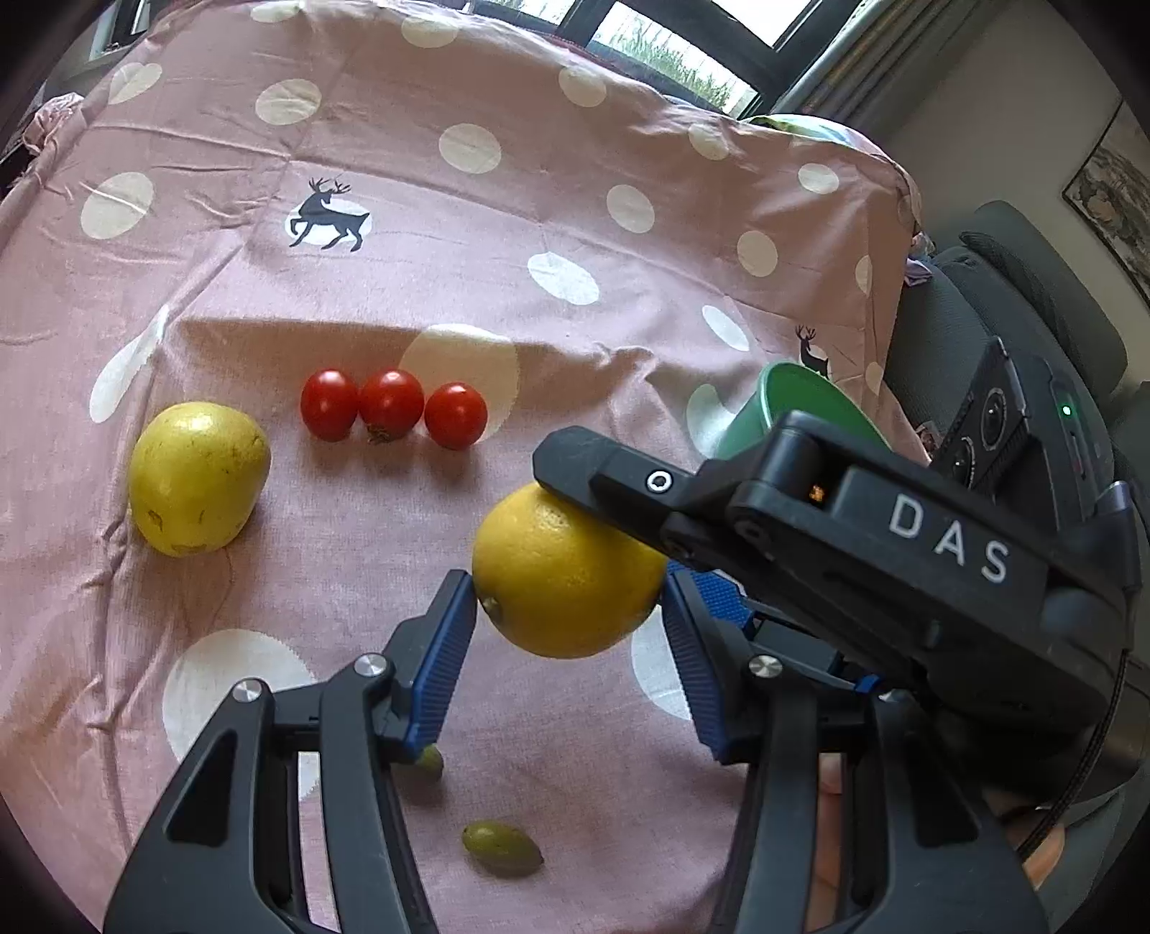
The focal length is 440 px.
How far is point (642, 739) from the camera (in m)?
0.161
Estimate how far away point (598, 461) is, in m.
0.097
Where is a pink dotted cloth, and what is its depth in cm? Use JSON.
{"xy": [553, 235], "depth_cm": 36.6}
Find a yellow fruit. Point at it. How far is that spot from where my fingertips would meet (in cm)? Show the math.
Where the fingertips would meet: pixel (575, 585), depth ~ 13.1 cm
Yellow fruit: pixel (565, 585), depth ~ 9.7 cm
Forward = object depth - fingertip depth = 9.7 - 13.1 = -3.4 cm
Right of the fingertips ~ -0.2 cm
Down from the fingertips ~ -0.9 cm
Distance = sqrt(forward**2 + right**2 + down**2) = sqrt((-3.4)**2 + (-0.2)**2 + (-0.9)**2) = 3.5 cm
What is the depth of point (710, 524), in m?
0.072
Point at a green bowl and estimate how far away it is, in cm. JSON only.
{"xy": [784, 387], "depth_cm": 28.4}
